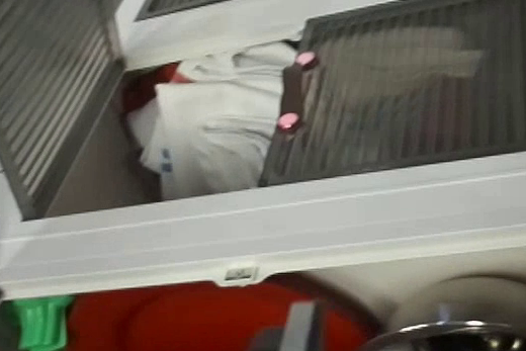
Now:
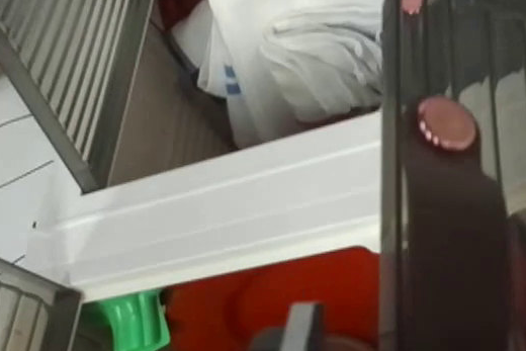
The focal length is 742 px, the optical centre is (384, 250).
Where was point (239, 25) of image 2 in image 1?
[178, 119]
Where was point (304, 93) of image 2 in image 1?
[220, 178]
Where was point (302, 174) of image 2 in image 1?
[185, 225]
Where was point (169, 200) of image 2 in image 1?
[85, 232]
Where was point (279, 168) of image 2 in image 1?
[170, 219]
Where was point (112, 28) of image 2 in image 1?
[76, 104]
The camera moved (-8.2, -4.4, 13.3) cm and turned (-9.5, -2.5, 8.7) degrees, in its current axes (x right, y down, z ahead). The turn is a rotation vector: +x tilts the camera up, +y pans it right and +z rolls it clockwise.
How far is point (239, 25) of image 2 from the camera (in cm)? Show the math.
In image 1: (178, 119)
Lens distortion: small
With the camera's turn undone = (178, 119) rotated by (9.5, 2.5, -8.7) degrees = (177, 22)
Disparity in x = 177 − 239 = -62 px
Pixels from centre = 177 − 384 = -207 px
Depth = (focal length × move right − pixels from centre × move ahead) / disparity = (742 × (-8.2) − (-207) × 13.3) / (-62) = (-6084.4 − (-2753.1)) / (-62) = -3331.3 / (-62) = 53.7 cm
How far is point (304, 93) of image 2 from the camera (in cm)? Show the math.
In image 1: (220, 178)
Lens distortion: small
With the camera's turn undone = (220, 178) rotated by (9.5, 2.5, -8.7) degrees = (231, 76)
Disparity in x = 231 − 304 = -73 px
Pixels from centre = 231 − 384 = -153 px
Depth = (focal length × move right − pixels from centre × move ahead) / disparity = (742 × (-8.2) − (-153) × 13.3) / (-73) = (-6084.4 − (-2034.9)) / (-73) = -4049.5 / (-73) = 55.5 cm
